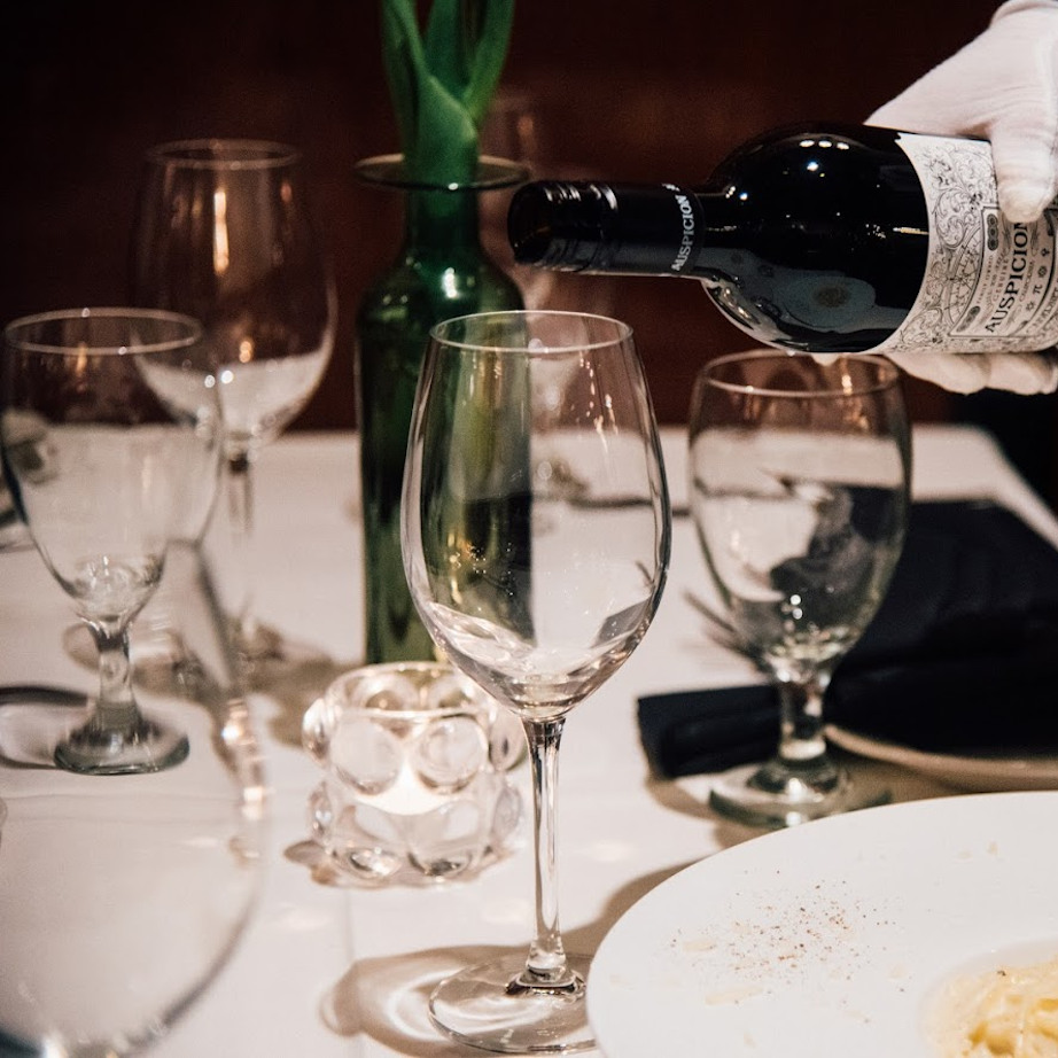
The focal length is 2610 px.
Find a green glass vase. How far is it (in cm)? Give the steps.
Position in the image: (394, 370)
Edge pixels: (370, 660), (441, 185)
Size in pixels = √((441 − 370)² + (660 − 185)²) = 480 px
Physical size ≈ 19.3 cm
Distance from the camera = focal length × physical size / size in pixels = 2610 × 19.3 / 480 = 104.9 cm
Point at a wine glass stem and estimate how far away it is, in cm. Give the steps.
Position in the image: (546, 862)
Edge pixels: (543, 722), (549, 986)
Size in pixels = √((549 − 543)² + (986 − 722)²) = 264 px
Physical size ≈ 8.7 cm
Distance from the camera = focal length × physical size / size in pixels = 2610 × 8.7 / 264 = 86.0 cm
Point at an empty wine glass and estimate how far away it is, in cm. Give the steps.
Position in the image: (241, 306)
Edge pixels: (223, 140), (274, 650)
Size in pixels = √((274 − 223)² + (650 − 140)²) = 513 px
Physical size ≈ 22.3 cm
Distance from the camera = focal length × physical size / size in pixels = 2610 × 22.3 / 513 = 113.5 cm
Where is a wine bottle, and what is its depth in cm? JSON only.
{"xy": [908, 244], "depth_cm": 96.3}
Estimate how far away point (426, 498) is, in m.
0.84
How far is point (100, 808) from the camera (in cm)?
94.7
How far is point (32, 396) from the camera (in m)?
0.95
